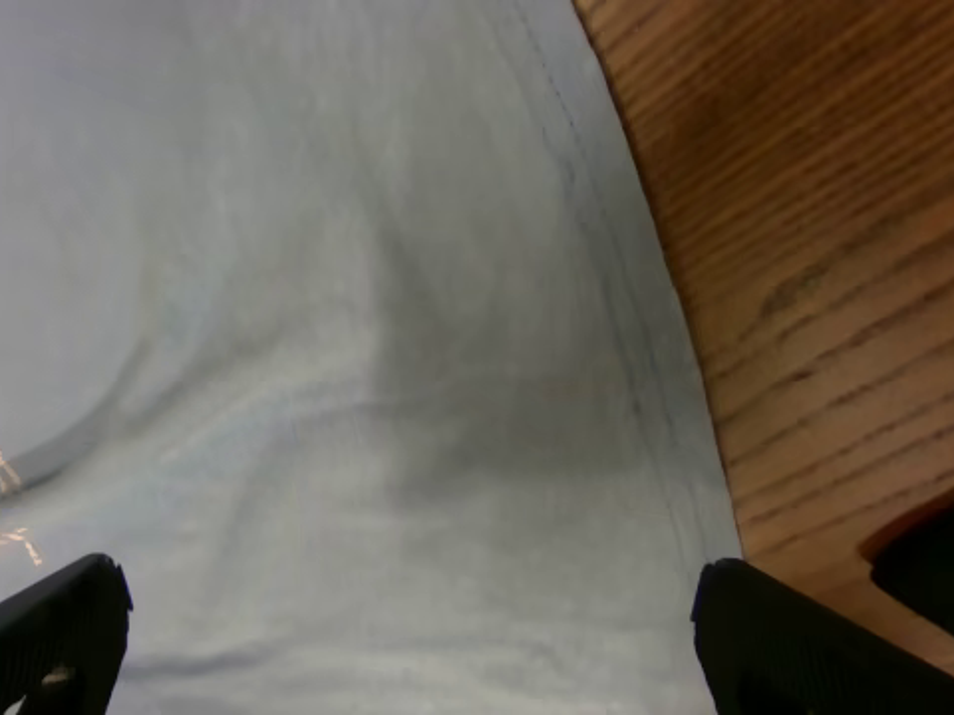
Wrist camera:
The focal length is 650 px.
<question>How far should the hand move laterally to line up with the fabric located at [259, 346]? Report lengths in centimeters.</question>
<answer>4.4 cm left</answer>
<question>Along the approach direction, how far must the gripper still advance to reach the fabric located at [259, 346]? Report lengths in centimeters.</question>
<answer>Approx. 10.0 cm</answer>
